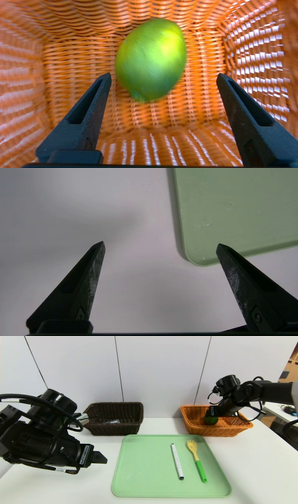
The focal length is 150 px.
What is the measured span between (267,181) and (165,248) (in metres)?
0.193

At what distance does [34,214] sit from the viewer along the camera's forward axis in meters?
0.197

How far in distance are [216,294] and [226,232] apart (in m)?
0.107

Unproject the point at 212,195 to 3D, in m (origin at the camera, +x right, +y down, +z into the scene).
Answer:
(0.096, -0.085, 0.225)

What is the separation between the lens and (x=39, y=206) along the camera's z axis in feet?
0.642

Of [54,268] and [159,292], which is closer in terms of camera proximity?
[54,268]

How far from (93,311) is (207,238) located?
0.212m

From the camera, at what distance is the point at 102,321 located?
0.787 ft

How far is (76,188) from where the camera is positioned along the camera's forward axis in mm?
198

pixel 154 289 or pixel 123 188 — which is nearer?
pixel 123 188

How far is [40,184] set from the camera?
0.627 ft

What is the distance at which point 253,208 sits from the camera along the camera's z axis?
238 mm

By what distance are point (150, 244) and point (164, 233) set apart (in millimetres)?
28

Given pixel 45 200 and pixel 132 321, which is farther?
pixel 132 321

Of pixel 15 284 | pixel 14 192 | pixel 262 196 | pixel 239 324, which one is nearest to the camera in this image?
pixel 14 192

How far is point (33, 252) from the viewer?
8.07 inches

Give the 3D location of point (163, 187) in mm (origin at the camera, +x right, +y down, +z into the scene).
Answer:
(21, -94, 214)

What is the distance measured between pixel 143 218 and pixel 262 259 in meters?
0.220

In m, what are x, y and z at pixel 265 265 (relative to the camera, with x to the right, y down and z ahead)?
(0.208, 0.023, 0.264)

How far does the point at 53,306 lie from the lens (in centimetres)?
6.7

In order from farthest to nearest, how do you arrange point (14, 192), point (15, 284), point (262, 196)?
point (262, 196), point (15, 284), point (14, 192)

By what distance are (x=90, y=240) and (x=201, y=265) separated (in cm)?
17.0

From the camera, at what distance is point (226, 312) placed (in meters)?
0.272
